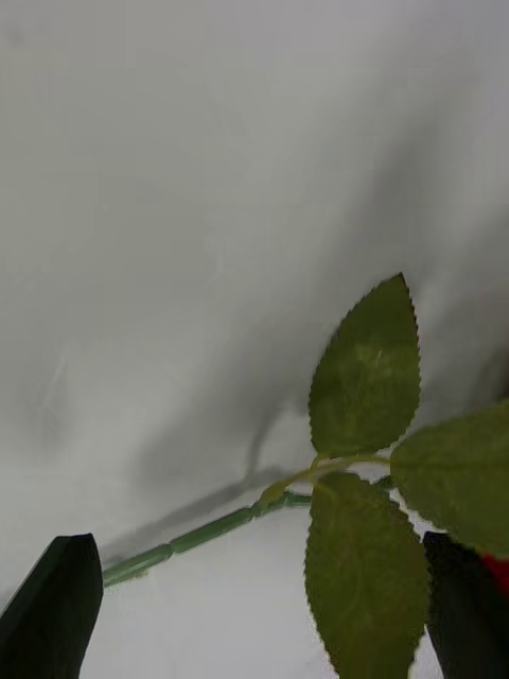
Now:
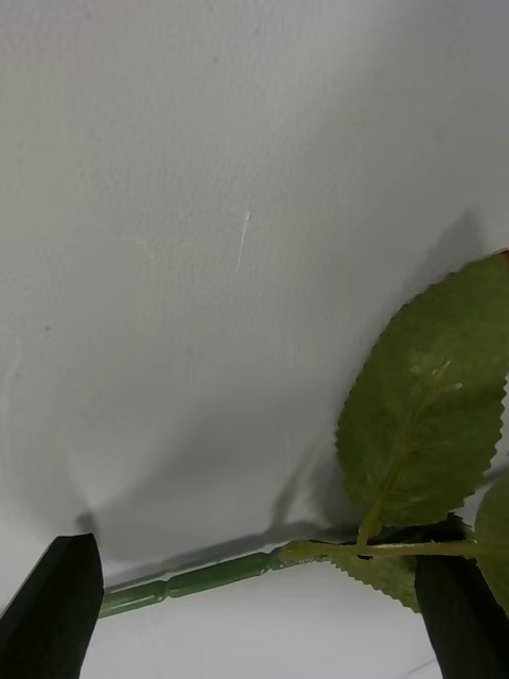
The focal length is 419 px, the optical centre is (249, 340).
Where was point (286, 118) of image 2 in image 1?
[245, 178]
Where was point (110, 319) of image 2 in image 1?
[134, 312]
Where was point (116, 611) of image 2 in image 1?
[128, 571]
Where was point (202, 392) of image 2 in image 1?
[197, 362]
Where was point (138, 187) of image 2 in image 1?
[156, 222]
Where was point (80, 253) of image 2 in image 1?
[116, 266]
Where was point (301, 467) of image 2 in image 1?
[270, 417]
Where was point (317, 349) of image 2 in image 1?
[274, 325]
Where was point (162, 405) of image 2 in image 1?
[169, 375]
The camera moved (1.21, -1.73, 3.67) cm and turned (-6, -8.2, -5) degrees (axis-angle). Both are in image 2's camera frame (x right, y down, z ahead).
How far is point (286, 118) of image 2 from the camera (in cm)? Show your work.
In image 1: (245, 178)
Lens distortion: small
With the camera's turn undone = (245, 178) rotated by (6, 8.2, 5) degrees = (324, 126)
Shift in x = 324 - 286 = 38 px
Pixels from centre = 324 - 249 = 75 px
Depth = (focal length * move right - pixels from centre * move ahead) / shift = (419 * 1.21 - 75 * 3.67) / 38 = (506.99 - 275.25) / 38 = 231.74 / 38 = 6.1 cm
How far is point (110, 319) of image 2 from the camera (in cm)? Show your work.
In image 1: (134, 312)
Lens distortion: small
With the camera's turn undone = (134, 312) rotated by (6, 8.2, 5) degrees = (200, 262)
Shift in x = 200 - 110 = 90 px
Pixels from centre = 200 - 249 = -49 px
Depth = (focal length * move right - pixels from centre * move ahead) / shift = (419 * 1.21 - (-49) * 3.67) / 90 = (506.99 - (-179.83)) / 90 = 686.82 / 90 = 7.6 cm
